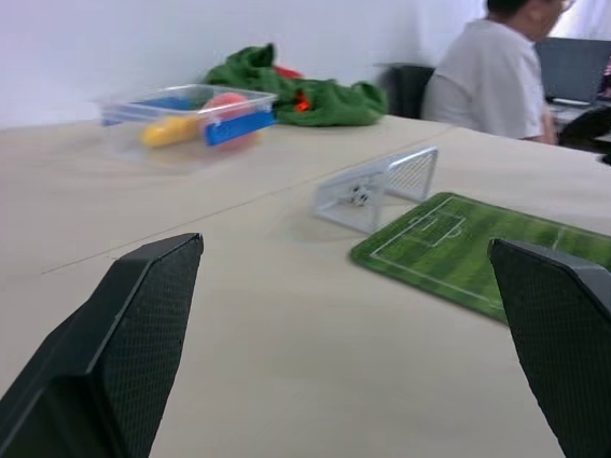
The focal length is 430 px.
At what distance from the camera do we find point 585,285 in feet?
0.227

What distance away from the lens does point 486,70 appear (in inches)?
44.44

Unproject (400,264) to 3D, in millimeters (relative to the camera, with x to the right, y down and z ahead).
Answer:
(65, 24, 292)

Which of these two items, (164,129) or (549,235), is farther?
(164,129)

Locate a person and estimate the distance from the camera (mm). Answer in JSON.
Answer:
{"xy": [499, 55], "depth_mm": 1100}

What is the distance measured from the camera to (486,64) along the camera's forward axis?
1.127 metres

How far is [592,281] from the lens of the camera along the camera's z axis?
0.230ft

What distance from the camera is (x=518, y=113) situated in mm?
1088

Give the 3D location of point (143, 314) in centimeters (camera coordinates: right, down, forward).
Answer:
(-2.6, 1.4, 7.0)

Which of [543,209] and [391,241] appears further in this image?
[543,209]

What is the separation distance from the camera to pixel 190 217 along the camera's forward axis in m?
0.355

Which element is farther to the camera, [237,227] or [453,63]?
[453,63]

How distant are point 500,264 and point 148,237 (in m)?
0.275

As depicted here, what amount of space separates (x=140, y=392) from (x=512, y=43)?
127.2cm

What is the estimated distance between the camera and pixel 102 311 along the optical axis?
0.065 metres

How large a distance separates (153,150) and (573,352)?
0.505 meters

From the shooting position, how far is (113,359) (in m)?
0.061
